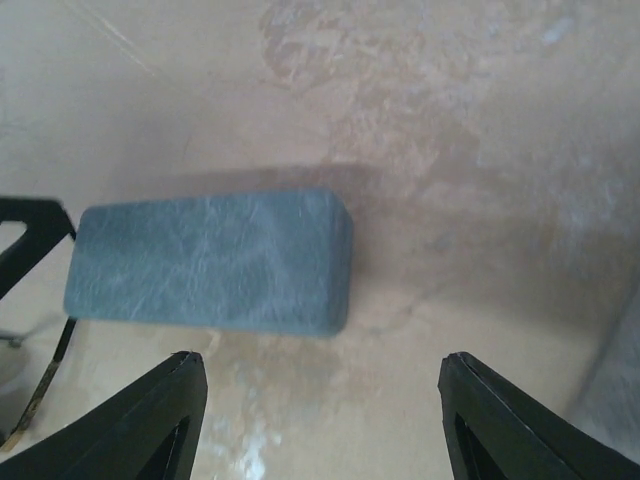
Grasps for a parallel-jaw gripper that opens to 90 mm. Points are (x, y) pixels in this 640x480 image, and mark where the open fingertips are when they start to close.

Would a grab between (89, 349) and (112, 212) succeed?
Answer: No

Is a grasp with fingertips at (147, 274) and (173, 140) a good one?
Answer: No

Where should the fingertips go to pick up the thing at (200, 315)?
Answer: [[187, 347], [215, 193]]

